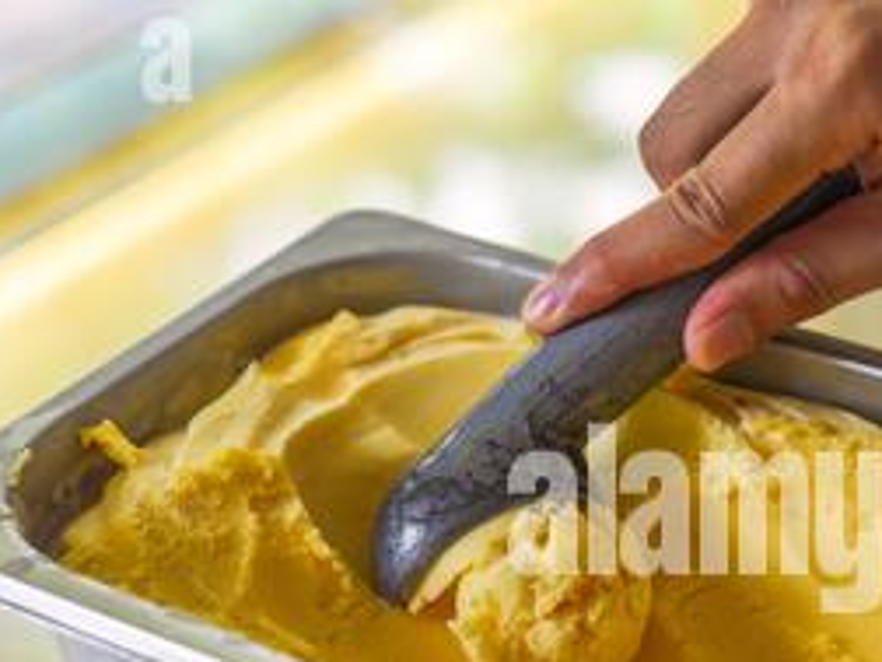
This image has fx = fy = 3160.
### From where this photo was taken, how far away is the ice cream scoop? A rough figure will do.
about 65 centimeters

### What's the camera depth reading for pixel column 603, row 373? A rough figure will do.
about 65 centimeters

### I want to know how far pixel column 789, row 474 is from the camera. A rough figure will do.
about 65 centimeters

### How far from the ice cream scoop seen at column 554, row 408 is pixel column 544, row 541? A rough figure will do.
about 4 centimeters

